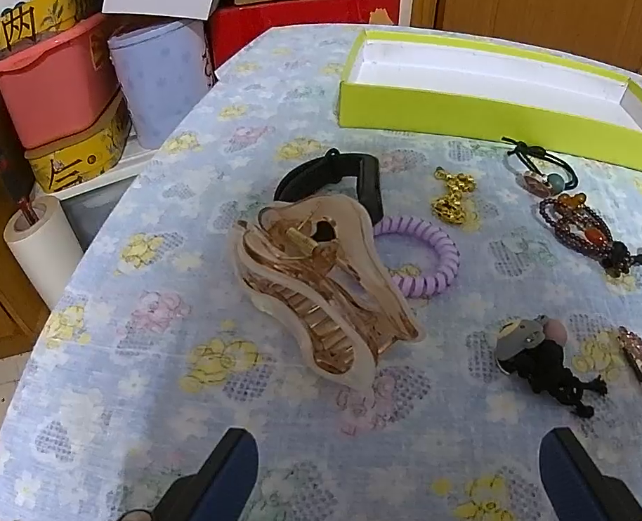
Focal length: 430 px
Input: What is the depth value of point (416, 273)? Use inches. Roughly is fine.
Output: It's about 8 inches away.
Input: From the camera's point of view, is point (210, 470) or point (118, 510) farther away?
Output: The more distant is point (118, 510).
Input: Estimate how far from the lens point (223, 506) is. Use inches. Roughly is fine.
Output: The camera is 3 inches from point (223, 506).
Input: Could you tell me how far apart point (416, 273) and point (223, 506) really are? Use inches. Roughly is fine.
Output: My estimate is 5 inches.
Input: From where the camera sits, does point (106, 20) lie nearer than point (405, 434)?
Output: No.
